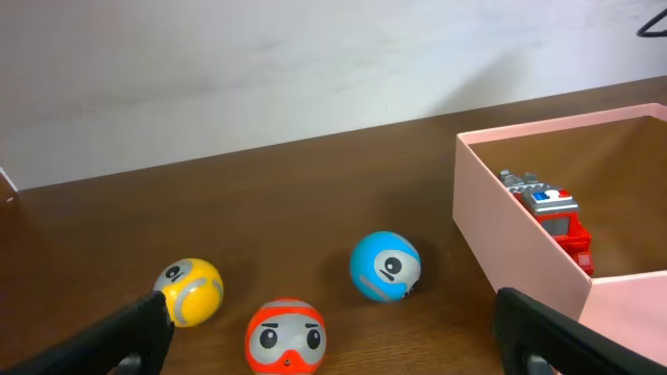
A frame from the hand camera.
Would you need to slide right to line up with the yellow ball seen at (189,282)? (Y/N) Answer: N.
Would you need to slide right to line up with the blue ball seen at (386,264)? (Y/N) Answer: Y.
Would you need to slide right to line up with the box seen at (594,154)? (Y/N) Answer: Y.
how much further forward from the jaw tips to the yellow ball seen at (189,282)
Answer in millimetres. Answer: 143 mm.
